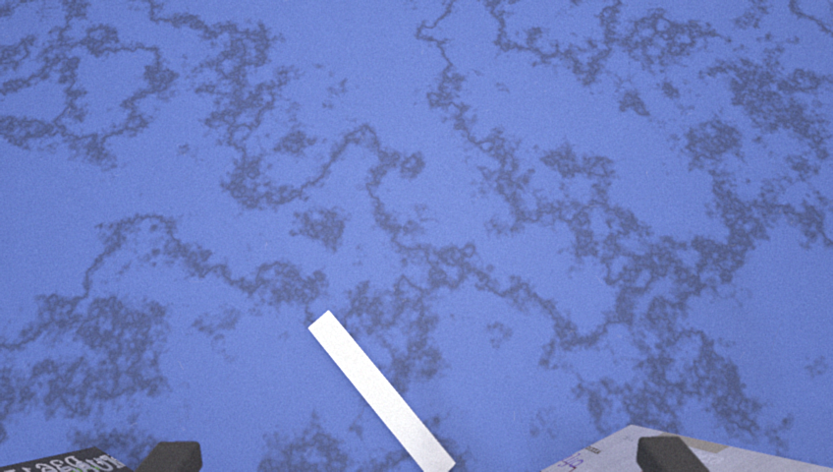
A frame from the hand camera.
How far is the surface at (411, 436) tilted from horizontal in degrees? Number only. 0
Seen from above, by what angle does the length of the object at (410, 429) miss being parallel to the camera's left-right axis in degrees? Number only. 48
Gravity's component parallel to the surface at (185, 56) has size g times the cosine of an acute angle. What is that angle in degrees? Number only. 90
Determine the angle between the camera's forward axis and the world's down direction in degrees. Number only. 18
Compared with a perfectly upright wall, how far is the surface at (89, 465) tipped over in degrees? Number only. 0
